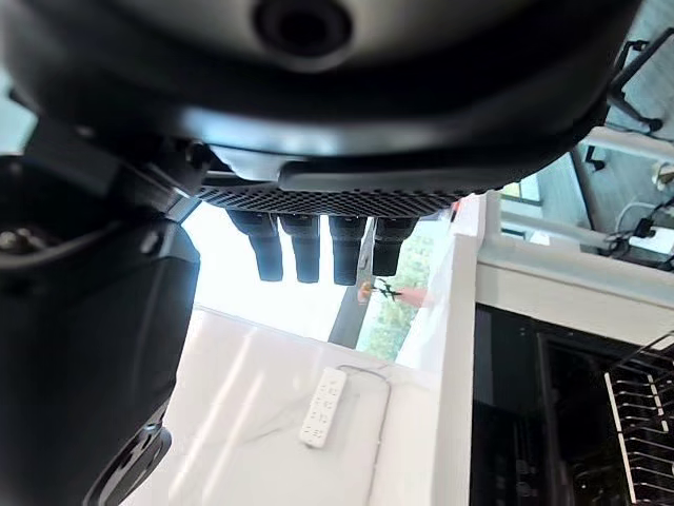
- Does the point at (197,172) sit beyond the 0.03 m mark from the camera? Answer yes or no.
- yes
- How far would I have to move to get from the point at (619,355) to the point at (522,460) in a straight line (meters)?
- about 0.23 m
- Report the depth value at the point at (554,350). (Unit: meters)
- about 0.43 m
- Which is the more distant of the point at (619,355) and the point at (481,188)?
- the point at (619,355)
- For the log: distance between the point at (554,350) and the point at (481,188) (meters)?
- about 0.47 m
